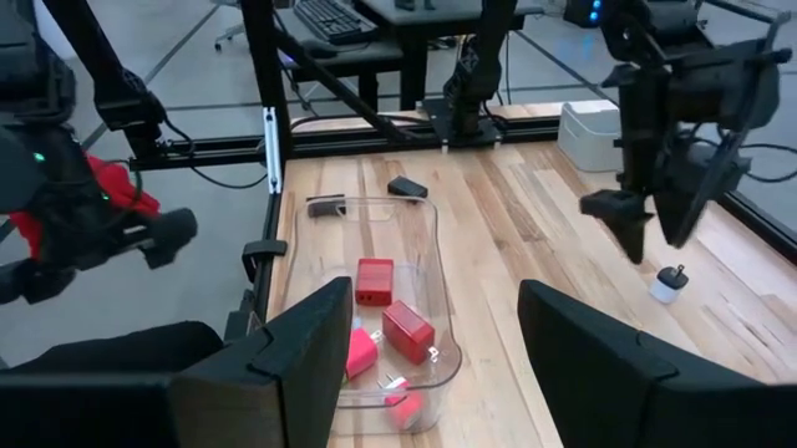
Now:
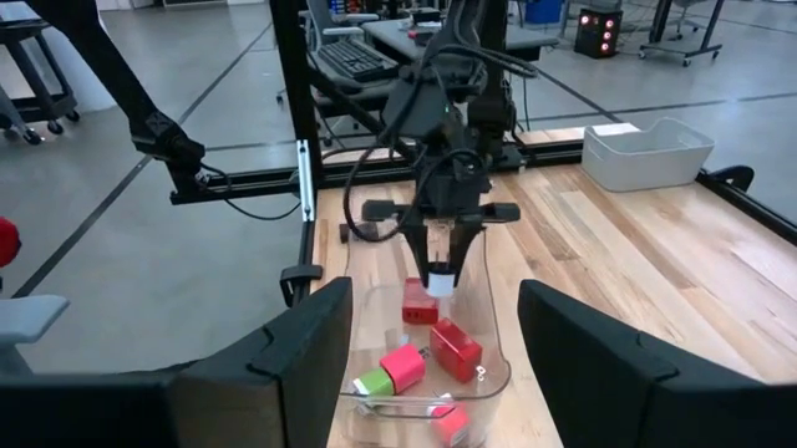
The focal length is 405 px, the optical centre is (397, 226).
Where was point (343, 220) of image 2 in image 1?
[310, 195]
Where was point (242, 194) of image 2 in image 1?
[207, 162]
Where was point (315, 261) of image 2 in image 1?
[280, 237]
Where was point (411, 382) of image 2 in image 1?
[365, 367]
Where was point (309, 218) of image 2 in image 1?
[276, 190]
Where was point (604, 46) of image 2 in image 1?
[593, 15]
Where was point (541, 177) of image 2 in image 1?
[515, 154]
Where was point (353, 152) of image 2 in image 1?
[325, 120]
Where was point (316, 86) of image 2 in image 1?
[284, 50]
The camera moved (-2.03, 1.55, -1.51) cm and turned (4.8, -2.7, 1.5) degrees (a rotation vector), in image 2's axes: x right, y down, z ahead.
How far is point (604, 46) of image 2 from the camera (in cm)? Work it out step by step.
Same point in image 1: (593, 15)
Lens distortion: small
Corrected for the turn = (593, 15) rotated by (-4.8, 2.7, -1.5) degrees = (604, 47)
Shift in y = 47 - 46 = 1 px, too small to triangulate
Depth ≈ 486.9 cm
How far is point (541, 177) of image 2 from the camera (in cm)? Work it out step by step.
Same point in image 1: (515, 154)
Lens distortion: small
Corrected for the turn = (515, 154) rotated by (-4.8, 2.7, -1.5) degrees = (533, 184)
Shift in x = 533 - 541 = -8 px, too small to triangulate
Depth ≈ 81.5 cm
